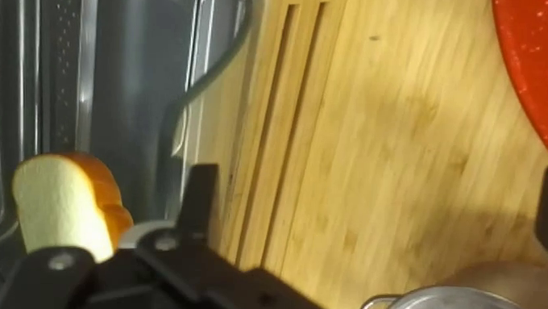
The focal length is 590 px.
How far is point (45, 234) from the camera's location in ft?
1.275

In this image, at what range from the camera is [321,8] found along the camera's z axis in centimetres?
31.6

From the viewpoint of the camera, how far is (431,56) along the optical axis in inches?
12.29

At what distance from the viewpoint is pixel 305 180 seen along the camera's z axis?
1.285 feet

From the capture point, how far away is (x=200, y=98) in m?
0.301

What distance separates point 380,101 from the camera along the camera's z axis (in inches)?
13.41

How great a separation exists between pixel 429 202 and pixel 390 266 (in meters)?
0.051

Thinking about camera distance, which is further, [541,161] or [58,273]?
[541,161]

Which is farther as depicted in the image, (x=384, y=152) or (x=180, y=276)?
(x=384, y=152)

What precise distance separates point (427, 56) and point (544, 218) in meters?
0.170

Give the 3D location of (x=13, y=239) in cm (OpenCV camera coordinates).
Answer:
(-22.7, 7.3, 52.1)

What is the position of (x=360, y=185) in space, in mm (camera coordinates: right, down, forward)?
(53, 18, 363)

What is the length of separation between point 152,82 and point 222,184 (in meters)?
0.082

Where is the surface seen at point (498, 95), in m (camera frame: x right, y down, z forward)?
(0.111, -0.029, 0.291)

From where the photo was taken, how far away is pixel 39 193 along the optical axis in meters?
0.385

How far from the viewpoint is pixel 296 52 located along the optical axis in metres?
0.315

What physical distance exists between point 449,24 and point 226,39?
4.55 inches

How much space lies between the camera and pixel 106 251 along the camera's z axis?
33.9 centimetres

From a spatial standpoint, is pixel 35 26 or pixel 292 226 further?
pixel 35 26

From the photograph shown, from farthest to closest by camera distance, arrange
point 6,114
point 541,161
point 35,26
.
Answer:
point 6,114 > point 35,26 > point 541,161

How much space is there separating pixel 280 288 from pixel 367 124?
263 mm

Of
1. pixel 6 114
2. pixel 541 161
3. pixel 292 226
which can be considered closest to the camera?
pixel 541 161

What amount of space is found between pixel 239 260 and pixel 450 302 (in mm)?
149
